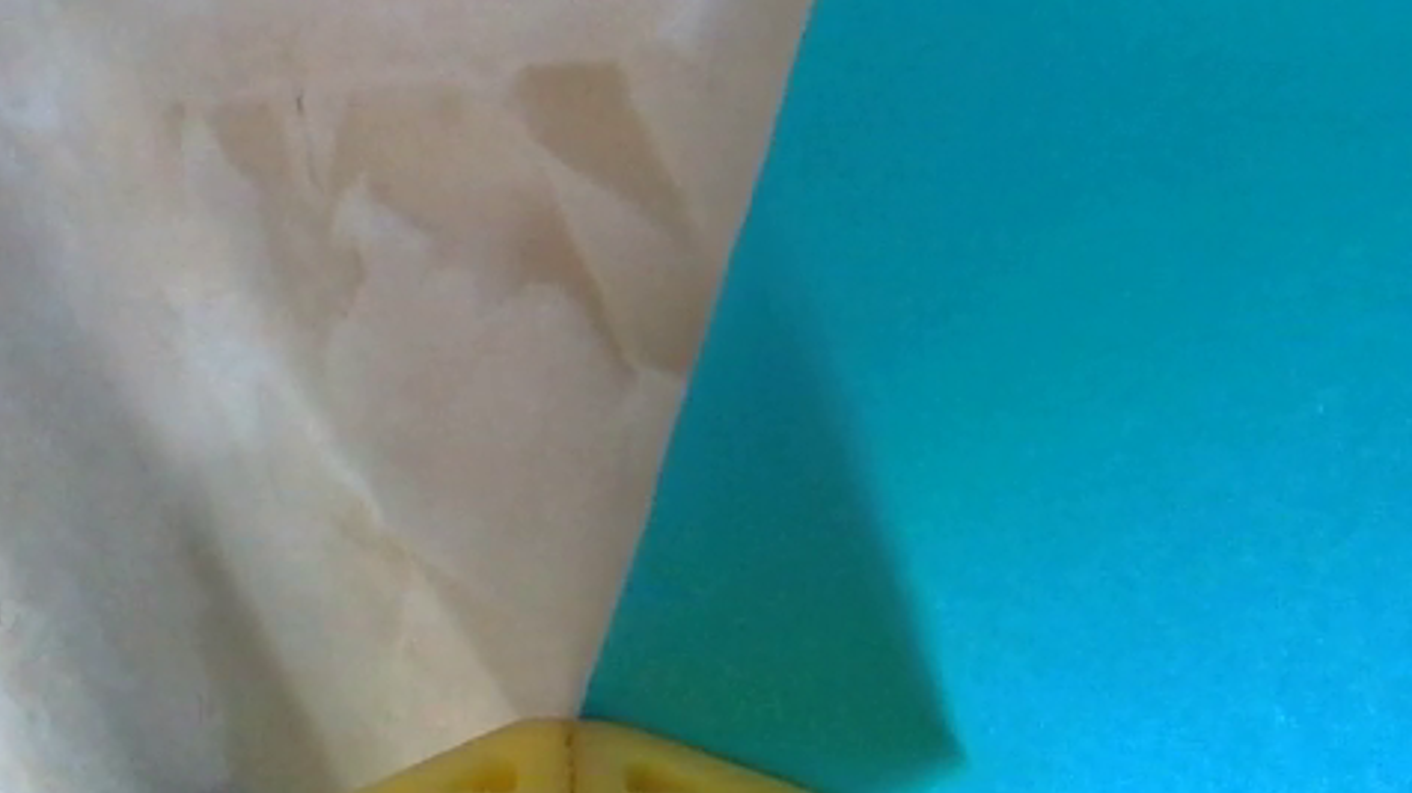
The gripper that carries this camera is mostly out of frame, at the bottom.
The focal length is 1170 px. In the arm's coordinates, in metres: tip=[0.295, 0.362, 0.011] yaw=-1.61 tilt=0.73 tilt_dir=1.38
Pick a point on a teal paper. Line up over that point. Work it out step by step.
Teal paper: pixel (1080, 533)
Where the gripper would land: (582, 767)
Error right in the image: about 0.035 m
Error up in the image: about 0.035 m
Image right, in the arm's axes = (cos(yaw), sin(yaw)) = (cos(-1.61), sin(-1.61)) = (-0.039, -0.999)
Image up, in the arm's axes = (-sin(yaw), cos(yaw)) = (0.999, -0.039)
Move = error right * image right + error up * image up = 0.035 * (-0.039, -0.999) + 0.035 * (0.999, -0.039) = (0.034, -0.036) m
Target = tip + move = (0.295, 0.362) + (0.034, -0.036) = (0.329, 0.326) m
Length of the move = sqrt(0.034^2 + (-0.036)^2) = 0.050 m
Lined up before moving (within 0.02 m)? 0.050 >= 0.02, so no
